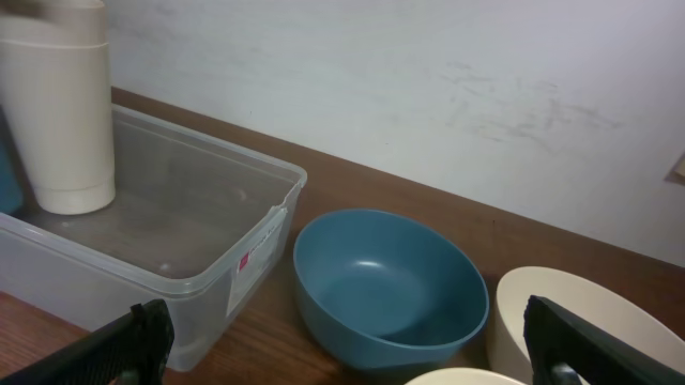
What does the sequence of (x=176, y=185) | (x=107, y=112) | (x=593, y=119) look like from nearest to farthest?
(x=107, y=112)
(x=176, y=185)
(x=593, y=119)

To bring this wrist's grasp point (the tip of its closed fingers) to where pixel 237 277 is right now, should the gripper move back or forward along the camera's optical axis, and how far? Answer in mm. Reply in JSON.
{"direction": "forward", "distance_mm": 138}

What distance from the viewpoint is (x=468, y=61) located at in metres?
0.53

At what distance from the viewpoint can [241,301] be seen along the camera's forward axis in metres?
0.28

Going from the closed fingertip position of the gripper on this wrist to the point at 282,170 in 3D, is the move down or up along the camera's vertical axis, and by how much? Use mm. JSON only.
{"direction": "up", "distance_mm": 55}

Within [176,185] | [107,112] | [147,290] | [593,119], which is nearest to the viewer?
[147,290]

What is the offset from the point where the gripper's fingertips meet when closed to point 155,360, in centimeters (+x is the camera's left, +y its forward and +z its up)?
(4.6, -0.8, -0.8)

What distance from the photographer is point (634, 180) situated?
0.54 meters

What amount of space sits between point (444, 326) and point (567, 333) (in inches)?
9.58

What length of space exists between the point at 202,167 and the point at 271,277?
0.14 m

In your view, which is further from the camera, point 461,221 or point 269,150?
point 269,150

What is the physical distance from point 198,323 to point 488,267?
0.36 meters

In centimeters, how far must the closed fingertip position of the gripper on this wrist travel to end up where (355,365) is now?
18.3

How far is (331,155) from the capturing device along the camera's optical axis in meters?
0.65

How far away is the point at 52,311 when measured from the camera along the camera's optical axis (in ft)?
0.85

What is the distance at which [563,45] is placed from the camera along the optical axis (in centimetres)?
49.2

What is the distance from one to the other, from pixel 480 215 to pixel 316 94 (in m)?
0.35

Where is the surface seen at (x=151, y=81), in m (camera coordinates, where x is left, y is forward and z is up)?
(0.378, 0.693, 0.220)

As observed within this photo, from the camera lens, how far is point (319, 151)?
2.168ft

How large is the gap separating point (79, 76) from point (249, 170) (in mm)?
163

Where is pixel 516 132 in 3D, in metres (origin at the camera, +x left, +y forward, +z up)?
(-0.285, 0.557, 0.095)

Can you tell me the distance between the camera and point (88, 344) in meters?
0.07

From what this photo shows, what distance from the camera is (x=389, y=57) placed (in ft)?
1.83

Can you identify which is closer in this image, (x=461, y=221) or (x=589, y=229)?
(x=461, y=221)

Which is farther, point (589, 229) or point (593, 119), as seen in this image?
point (589, 229)

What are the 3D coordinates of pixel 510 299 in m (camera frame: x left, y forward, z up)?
(-0.154, 0.311, -0.098)

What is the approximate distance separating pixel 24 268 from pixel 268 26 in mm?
494
